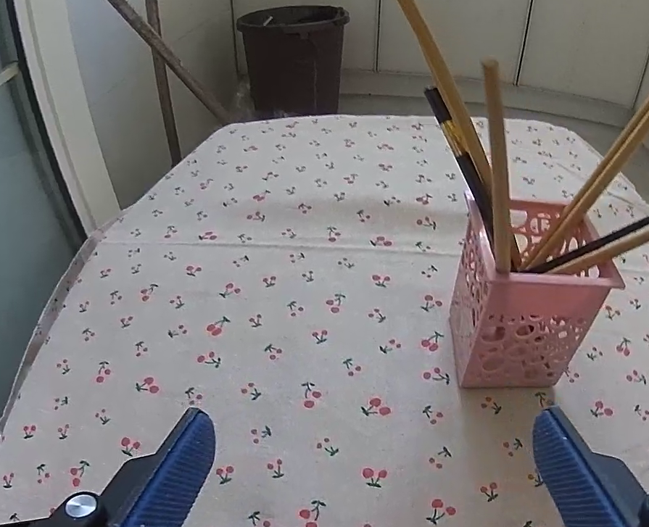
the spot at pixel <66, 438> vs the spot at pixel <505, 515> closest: the spot at pixel <505, 515>
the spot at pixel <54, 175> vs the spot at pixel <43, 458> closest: the spot at pixel <43, 458>
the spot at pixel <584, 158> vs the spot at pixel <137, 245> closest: the spot at pixel <137, 245>
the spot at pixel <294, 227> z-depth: 388 millimeters
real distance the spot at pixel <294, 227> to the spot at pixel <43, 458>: 274 millimeters
